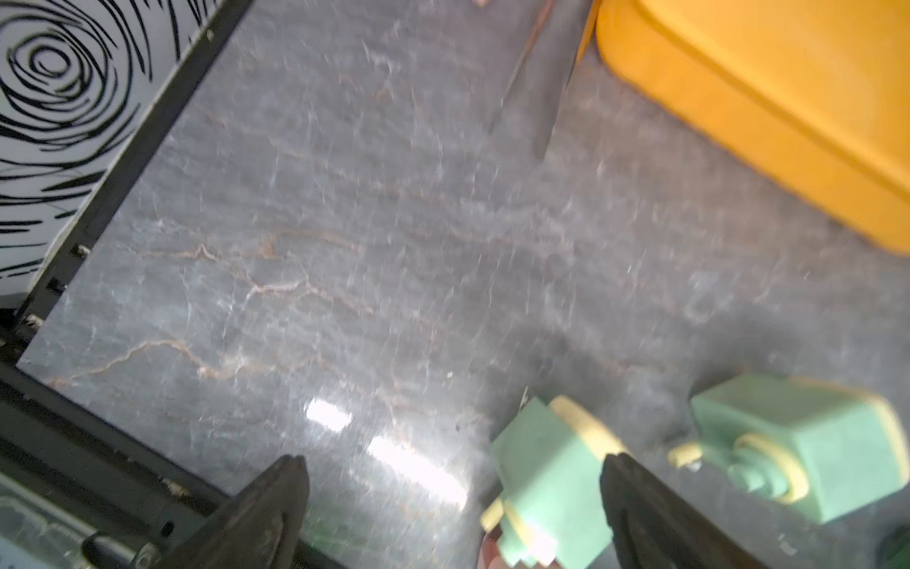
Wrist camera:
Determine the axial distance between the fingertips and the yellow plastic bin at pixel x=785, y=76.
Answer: It's 16.3 centimetres.
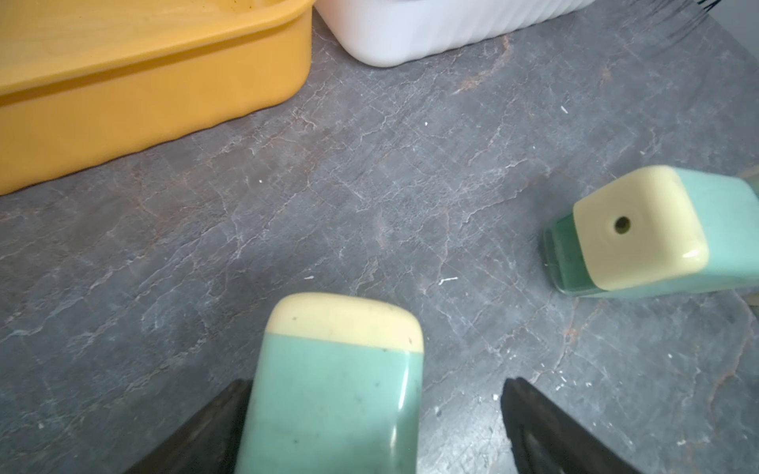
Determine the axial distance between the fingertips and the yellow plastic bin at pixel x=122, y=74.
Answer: It's 7.7 centimetres.
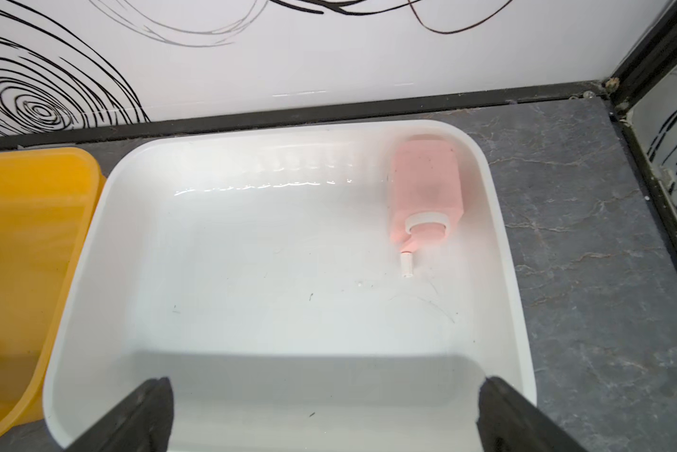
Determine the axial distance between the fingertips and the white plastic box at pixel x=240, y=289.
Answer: It's 19.1 centimetres.
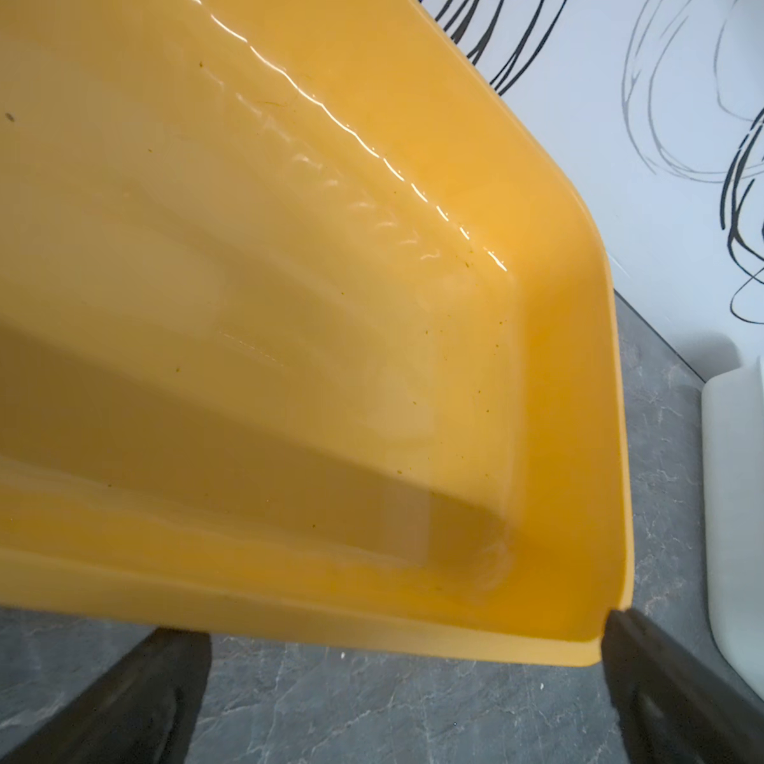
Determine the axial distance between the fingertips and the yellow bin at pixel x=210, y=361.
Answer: It's 8.9 centimetres.
